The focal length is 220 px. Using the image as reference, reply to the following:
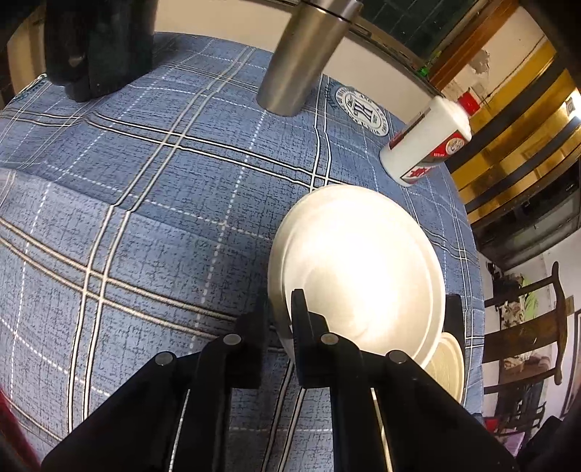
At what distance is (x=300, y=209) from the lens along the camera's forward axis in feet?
0.467

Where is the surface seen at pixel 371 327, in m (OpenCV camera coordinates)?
(0.071, 0.068, 0.151)

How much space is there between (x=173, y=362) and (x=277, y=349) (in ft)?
0.294

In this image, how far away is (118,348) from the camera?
102 mm

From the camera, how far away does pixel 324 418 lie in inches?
4.77

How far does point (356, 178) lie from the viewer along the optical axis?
24.2 cm

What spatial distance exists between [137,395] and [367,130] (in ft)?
1.311

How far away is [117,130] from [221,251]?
16.7 centimetres

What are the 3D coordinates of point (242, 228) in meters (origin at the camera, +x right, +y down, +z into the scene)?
(-0.028, -0.007, 0.167)

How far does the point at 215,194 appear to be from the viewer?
0.171 meters

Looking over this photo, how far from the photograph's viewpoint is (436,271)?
145mm

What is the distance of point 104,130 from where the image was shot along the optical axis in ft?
0.500

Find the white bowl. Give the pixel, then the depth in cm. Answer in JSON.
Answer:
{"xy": [358, 268], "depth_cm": 16.0}

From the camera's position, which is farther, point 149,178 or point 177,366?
point 149,178

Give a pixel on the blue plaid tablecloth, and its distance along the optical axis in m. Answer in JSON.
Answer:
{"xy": [152, 203], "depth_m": 0.146}

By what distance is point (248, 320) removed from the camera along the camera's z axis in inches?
3.58

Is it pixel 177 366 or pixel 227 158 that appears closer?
pixel 177 366

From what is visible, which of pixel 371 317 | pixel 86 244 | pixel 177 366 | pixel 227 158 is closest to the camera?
pixel 177 366

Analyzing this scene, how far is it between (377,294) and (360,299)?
15 millimetres
